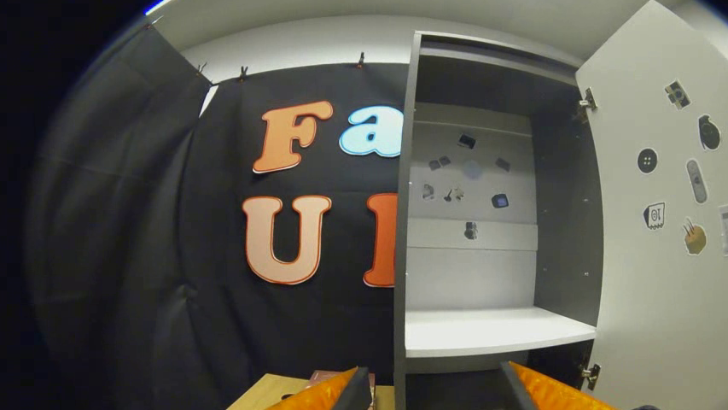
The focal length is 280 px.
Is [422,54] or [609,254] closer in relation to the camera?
[609,254]

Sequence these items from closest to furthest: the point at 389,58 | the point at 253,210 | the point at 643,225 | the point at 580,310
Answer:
the point at 643,225, the point at 580,310, the point at 253,210, the point at 389,58

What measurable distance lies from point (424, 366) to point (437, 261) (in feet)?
0.99

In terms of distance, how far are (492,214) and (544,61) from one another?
17.48 inches

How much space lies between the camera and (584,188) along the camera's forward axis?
408mm

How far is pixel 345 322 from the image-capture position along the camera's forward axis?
74.4 cm

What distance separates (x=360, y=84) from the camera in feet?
3.13

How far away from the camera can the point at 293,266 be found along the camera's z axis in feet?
2.64

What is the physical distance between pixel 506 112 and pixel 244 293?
103.6 cm

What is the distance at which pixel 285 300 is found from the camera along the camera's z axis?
0.78 metres

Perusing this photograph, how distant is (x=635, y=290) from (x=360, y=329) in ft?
2.34

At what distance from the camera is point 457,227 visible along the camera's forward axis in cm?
61.0

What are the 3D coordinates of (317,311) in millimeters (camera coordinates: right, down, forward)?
(-156, 354, 763)

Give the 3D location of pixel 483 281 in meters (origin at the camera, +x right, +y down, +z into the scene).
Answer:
(0.281, 0.204, 0.577)

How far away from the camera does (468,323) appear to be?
1.430 ft

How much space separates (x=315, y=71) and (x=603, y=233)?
1.13 meters

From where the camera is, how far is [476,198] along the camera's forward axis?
2.074 feet

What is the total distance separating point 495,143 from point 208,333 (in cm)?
116.6

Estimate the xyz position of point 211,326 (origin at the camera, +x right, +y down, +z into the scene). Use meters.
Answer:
(-0.582, 0.445, 0.783)

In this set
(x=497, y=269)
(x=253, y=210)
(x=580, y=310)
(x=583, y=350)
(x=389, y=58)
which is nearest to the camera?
(x=583, y=350)

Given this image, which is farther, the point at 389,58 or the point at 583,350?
the point at 389,58

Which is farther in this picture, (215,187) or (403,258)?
(215,187)

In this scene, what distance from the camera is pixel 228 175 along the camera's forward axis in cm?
91.5
